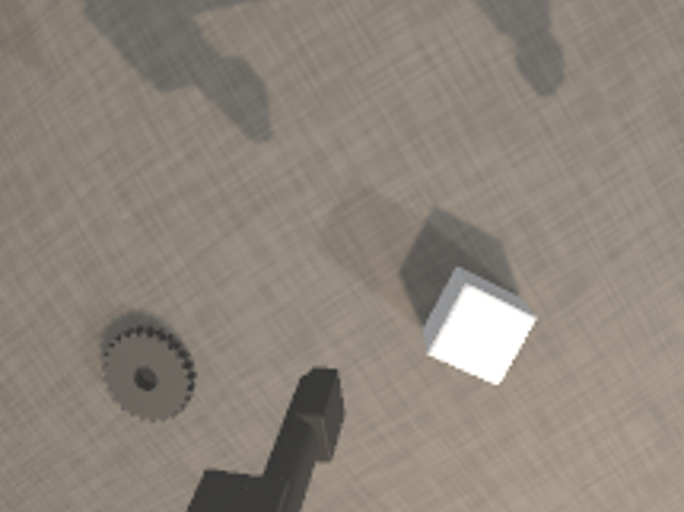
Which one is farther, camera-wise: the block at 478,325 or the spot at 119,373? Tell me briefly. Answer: The spot at 119,373, by depth.
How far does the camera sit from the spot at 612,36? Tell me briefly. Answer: That's 21cm.
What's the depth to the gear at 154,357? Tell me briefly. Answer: I'd say 24cm.
